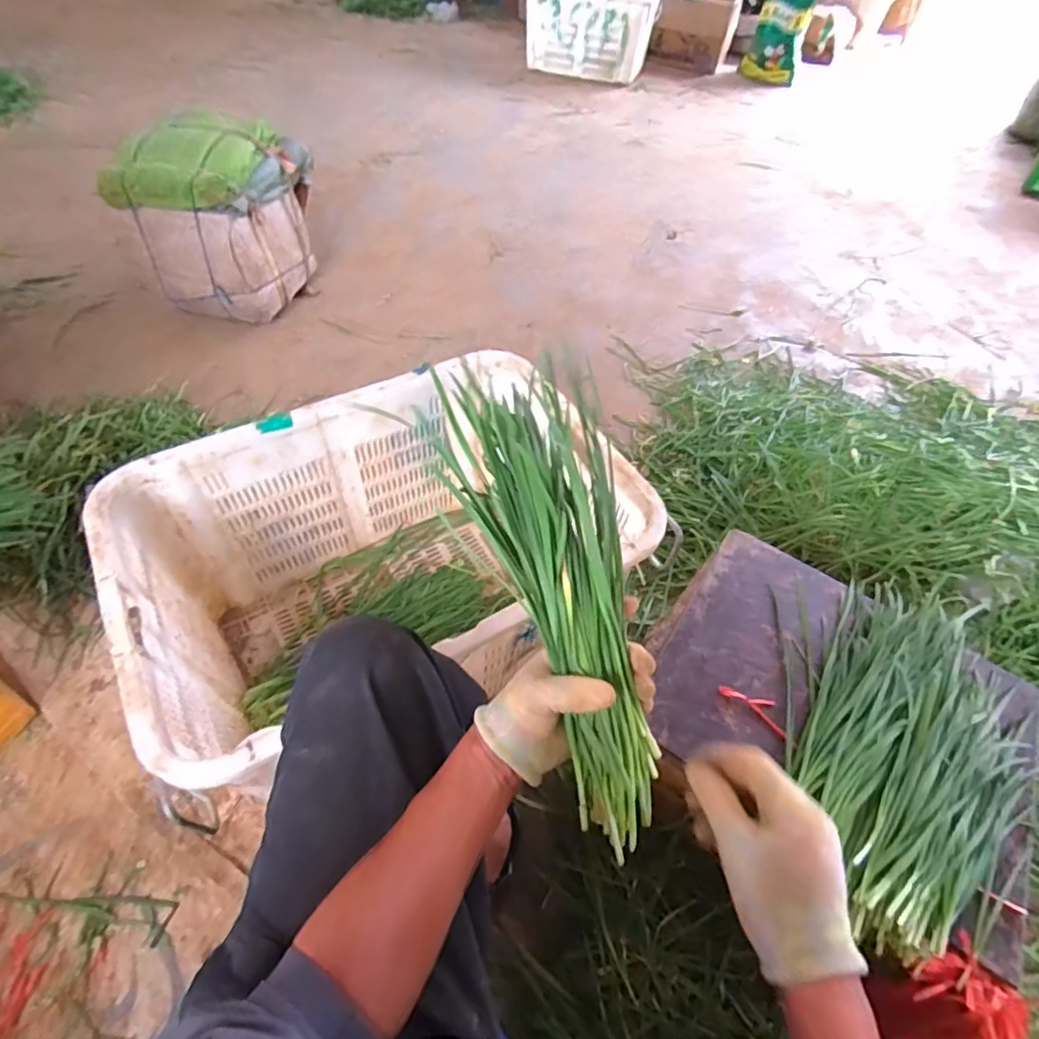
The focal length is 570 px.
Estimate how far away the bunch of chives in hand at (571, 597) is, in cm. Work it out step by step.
Endpoints: (436, 371), (633, 852)
Actual size ~ 42.8 cm
Size in the image = sqrt((633 - 436)**2 + (852 - 371)**2) = 520 px
Depth = focal length * actual size / size in the image = 570 * 42.8 / 520 = 46.9 cm
